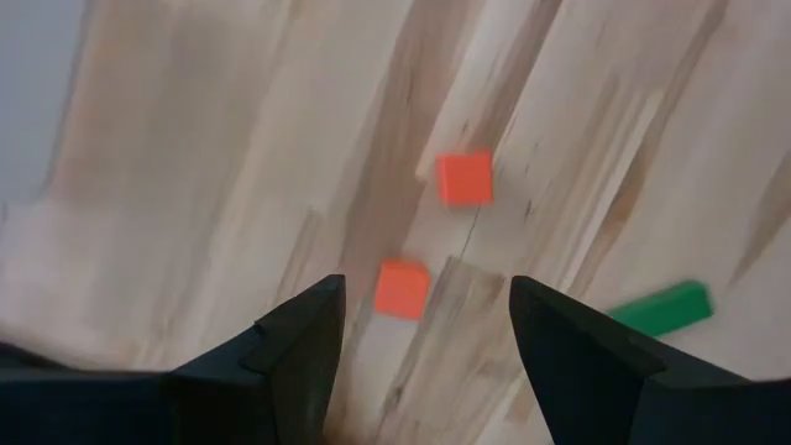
What are the components, in inches, of the vector that starts at the fingertips and ends at the green bar? Use camera axes x forward, y left, z up.
Answer:
(6.4, -6.7, -1.5)
